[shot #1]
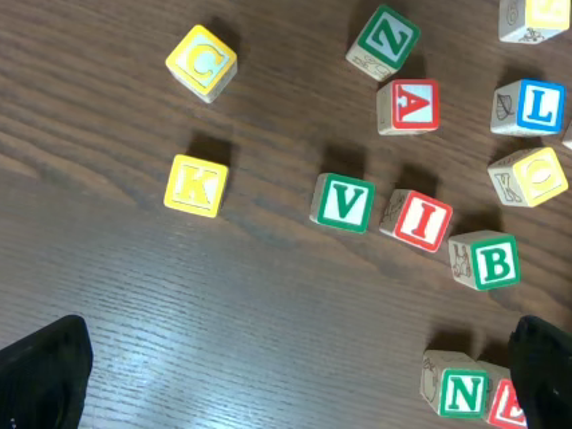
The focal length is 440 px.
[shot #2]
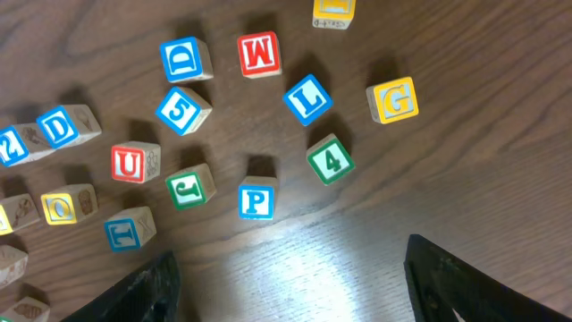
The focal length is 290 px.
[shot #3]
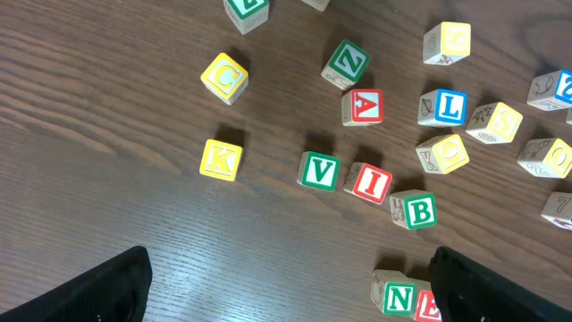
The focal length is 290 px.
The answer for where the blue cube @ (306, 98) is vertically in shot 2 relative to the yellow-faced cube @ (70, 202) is up.
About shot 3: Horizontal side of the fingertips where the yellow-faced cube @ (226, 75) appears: left
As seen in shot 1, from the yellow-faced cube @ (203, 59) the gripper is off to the right.
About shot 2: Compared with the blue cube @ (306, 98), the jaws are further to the left in the image.
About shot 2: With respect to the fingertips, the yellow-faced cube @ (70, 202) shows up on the left side of the frame.
